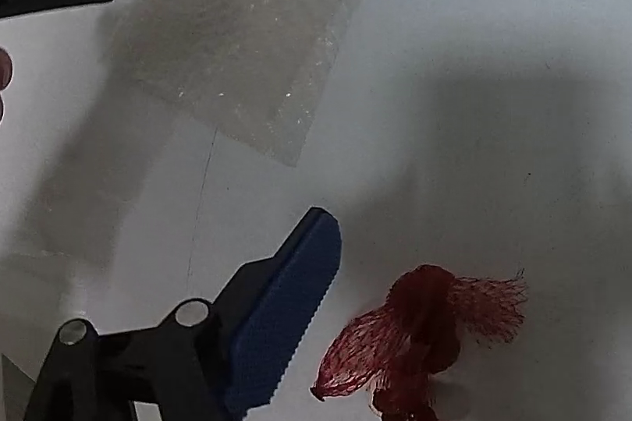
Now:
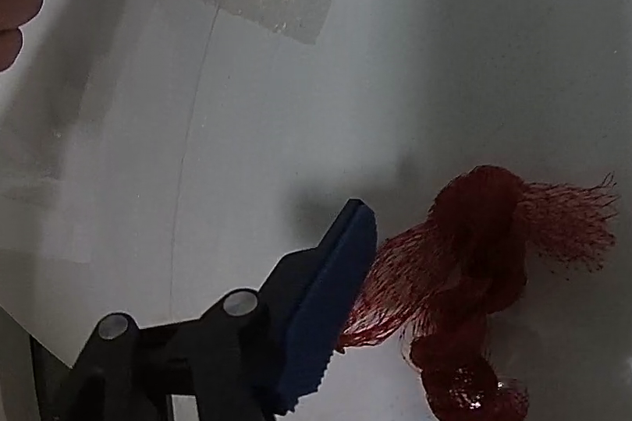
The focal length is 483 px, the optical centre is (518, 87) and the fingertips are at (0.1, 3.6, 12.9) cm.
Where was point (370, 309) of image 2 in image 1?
[343, 369]
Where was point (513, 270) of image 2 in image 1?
[448, 339]
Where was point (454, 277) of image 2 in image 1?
[405, 346]
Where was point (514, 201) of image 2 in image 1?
[446, 291]
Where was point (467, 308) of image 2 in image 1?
[415, 367]
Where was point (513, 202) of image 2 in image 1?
[445, 291]
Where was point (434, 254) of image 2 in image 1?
[391, 330]
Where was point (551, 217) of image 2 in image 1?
[475, 302]
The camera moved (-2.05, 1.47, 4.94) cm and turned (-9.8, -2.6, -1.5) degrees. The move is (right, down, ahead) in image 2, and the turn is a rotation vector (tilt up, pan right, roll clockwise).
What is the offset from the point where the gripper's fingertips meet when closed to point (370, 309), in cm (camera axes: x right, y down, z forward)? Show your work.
In image 1: (343, 369)
Lens distortion: too large to triangulate
Depth ≈ 12.3 cm
Right of the camera ≈ -4.2 cm
Down from the camera ≈ 6.3 cm
From the fingertips = (right, down, depth) - fingertips = (-4.2, 6.3, 12.3) - (0.1, 3.6, 12.9) = (-4.3, 2.7, -0.6) cm
Between the fingers? no
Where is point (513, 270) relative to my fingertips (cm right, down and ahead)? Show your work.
In image 1: (448, 339)
Lens distortion: too large to triangulate
Depth ≈ 13.3 cm
Right of the camera ≈ -0.1 cm
Down from the camera ≈ 5.3 cm
From the fingertips = (right, down, depth) - fingertips = (-0.1, 5.3, 13.3) - (0.1, 3.6, 12.9) = (-0.2, 1.7, 0.4) cm
Between the fingers? maybe
